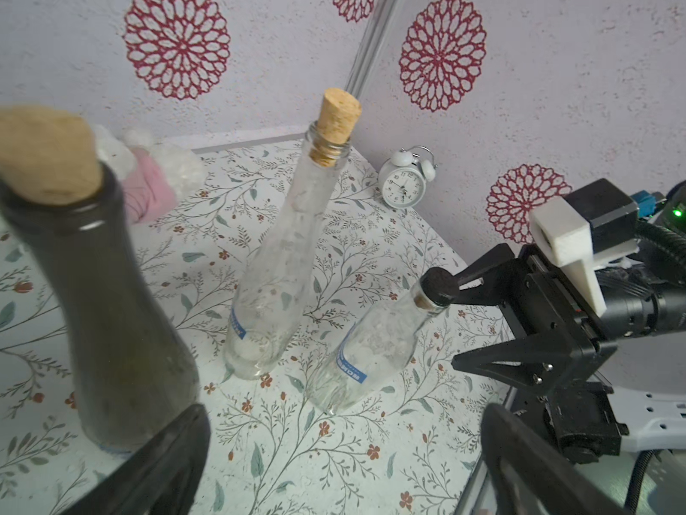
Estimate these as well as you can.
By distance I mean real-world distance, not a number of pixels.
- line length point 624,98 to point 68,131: 28.8 inches
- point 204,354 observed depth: 14.6 inches
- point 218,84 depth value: 21.9 inches
